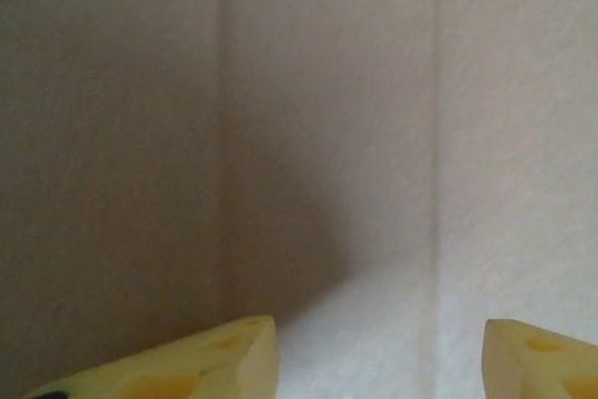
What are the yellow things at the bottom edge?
They are the two fingers of the gripper.
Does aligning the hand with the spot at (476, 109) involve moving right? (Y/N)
Y
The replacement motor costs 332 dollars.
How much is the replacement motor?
The replacement motor costs 332 dollars.
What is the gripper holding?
The gripper isn't holding anything that can be seen.
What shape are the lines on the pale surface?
They are nearly straight and run roughly up and down the photo.
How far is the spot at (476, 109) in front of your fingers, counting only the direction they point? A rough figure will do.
55 millimetres
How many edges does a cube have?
Twelve edges
